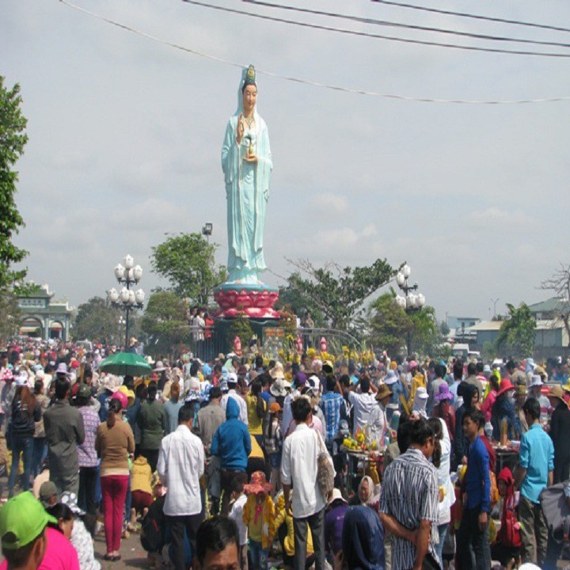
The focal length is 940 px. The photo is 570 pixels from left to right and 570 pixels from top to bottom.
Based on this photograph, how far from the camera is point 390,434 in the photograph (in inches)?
410

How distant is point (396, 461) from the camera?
205 inches

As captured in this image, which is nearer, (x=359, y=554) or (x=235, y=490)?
(x=359, y=554)

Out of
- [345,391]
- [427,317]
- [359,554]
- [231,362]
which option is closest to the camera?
[359,554]

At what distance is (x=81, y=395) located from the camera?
30.5 feet

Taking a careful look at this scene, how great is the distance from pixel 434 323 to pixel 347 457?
32.3m

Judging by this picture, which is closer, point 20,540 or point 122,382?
point 20,540

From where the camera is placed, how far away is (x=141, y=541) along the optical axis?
863 cm

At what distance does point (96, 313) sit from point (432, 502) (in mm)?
76605

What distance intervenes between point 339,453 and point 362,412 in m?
0.51

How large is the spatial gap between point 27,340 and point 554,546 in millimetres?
49193

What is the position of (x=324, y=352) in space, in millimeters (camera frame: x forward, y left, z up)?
(19828, -846, -1433)

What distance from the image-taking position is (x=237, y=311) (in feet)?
96.7

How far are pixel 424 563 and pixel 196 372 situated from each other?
10805 mm

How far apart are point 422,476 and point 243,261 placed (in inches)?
1006

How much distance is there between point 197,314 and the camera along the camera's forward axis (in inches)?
1223

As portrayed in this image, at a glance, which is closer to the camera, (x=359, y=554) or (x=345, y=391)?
(x=359, y=554)

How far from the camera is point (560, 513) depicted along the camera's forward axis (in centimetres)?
722

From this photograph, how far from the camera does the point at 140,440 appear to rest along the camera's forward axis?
34.0ft

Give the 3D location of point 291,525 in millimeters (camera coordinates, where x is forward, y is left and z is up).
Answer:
(7832, -56, -2009)

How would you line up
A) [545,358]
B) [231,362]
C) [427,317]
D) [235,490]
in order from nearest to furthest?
[235,490] < [231,362] < [545,358] < [427,317]

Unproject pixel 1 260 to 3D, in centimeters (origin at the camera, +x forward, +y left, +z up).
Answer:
(1669, 506, 44)

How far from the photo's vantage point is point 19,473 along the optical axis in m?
12.5
